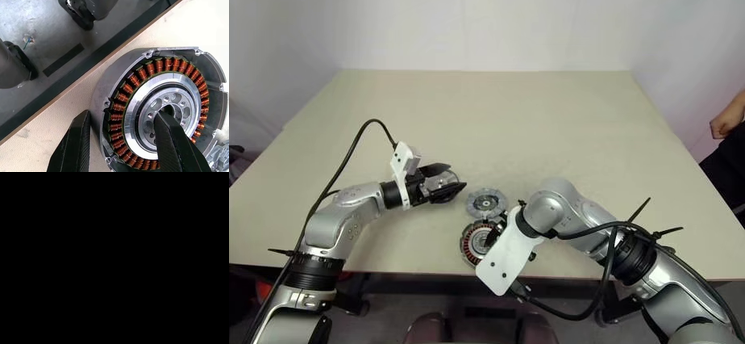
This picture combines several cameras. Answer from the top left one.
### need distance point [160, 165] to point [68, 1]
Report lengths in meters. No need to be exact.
0.75 meters

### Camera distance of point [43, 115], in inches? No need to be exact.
4 inches

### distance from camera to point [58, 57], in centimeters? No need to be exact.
79 centimeters

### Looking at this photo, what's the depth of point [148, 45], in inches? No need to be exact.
5 inches

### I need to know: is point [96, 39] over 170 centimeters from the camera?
no

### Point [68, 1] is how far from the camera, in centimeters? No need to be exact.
69 centimeters

